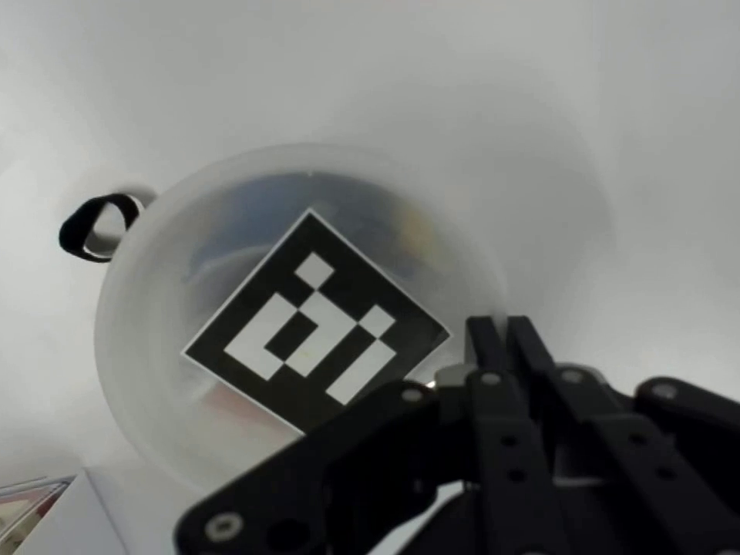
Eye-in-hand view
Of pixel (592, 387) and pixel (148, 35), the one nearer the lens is pixel (592, 387).
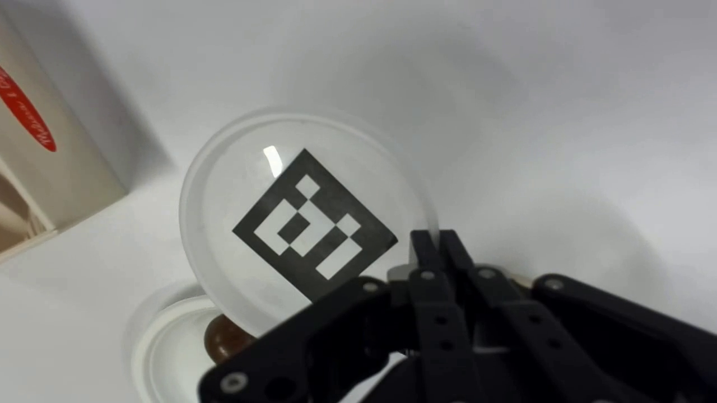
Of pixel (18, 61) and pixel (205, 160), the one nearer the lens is pixel (205, 160).
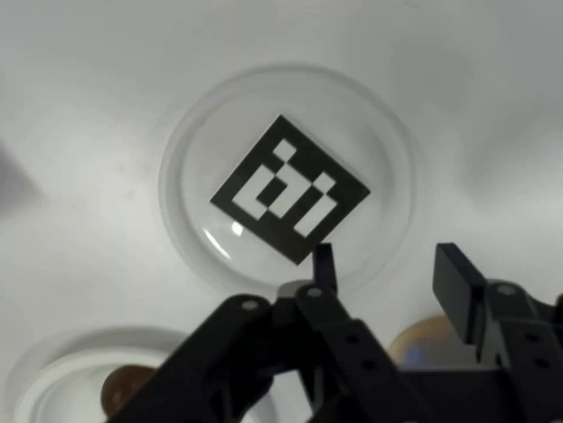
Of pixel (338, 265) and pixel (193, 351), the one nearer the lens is pixel (193, 351).
